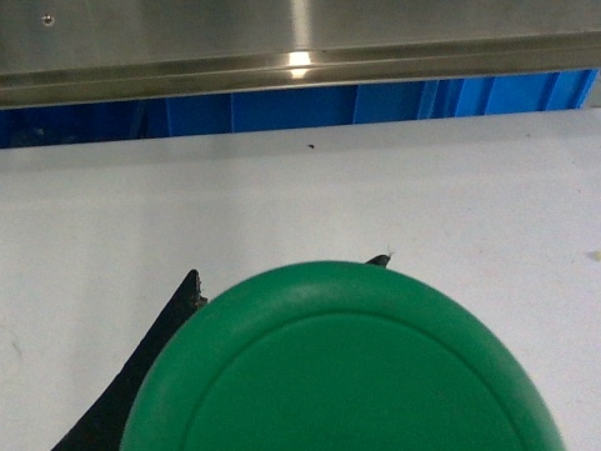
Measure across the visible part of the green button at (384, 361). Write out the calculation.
True size ≈ 5.6 cm
Opposite edges: (155, 361), (517, 361)
Apparent size = 517 − 155 = 362 px
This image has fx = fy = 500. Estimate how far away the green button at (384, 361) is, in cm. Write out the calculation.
Distance from the camera = focal length × true size ÷ apparent size = 500 × 5.6 ÷ 362 = 7.7 cm
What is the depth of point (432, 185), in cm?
42.8
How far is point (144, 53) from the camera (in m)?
0.38
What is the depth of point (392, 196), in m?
0.42
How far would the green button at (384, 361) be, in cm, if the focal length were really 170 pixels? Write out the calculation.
Distance from the camera = focal length × true size ÷ apparent size = 170 × 5.6 ÷ 362 = 2.6 cm
